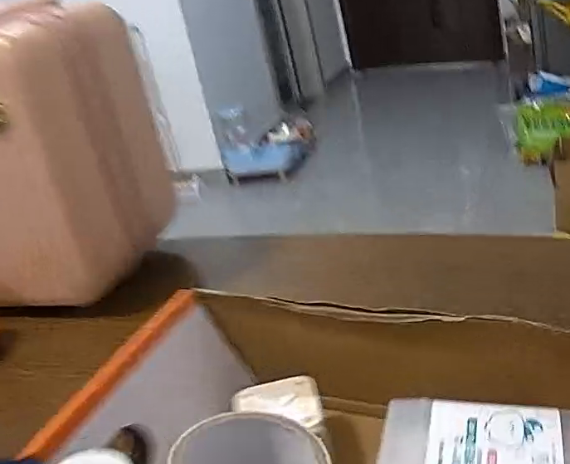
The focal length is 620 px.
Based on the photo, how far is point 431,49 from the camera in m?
4.40

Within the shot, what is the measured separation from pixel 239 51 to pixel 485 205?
1.53 m

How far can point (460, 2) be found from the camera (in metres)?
4.16

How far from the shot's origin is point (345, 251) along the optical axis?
0.49 m

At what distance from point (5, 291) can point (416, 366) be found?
0.36m

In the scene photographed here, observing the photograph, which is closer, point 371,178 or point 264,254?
point 264,254

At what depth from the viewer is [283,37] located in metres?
3.65

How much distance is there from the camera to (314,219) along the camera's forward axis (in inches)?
95.24

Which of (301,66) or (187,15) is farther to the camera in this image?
(301,66)

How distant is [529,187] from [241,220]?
1.18 m

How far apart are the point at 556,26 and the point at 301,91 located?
183.9 cm

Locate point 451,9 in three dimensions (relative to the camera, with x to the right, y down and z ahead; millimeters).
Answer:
(1210, -1661, 4210)

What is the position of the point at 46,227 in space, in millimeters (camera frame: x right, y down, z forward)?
(-174, -8, 431)

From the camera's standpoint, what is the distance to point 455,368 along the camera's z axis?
10.69 inches

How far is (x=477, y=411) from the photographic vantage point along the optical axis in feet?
0.78

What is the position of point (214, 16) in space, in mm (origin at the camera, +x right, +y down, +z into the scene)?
(-324, -1057, 2859)

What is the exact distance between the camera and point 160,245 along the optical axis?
22.33 inches

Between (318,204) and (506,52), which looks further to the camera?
(506,52)

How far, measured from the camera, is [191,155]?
2.91 meters

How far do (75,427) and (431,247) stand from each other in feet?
1.01

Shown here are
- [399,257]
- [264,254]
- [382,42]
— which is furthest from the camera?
[382,42]

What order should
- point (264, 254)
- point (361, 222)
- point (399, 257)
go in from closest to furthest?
point (399, 257), point (264, 254), point (361, 222)

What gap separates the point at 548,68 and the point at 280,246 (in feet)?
8.57
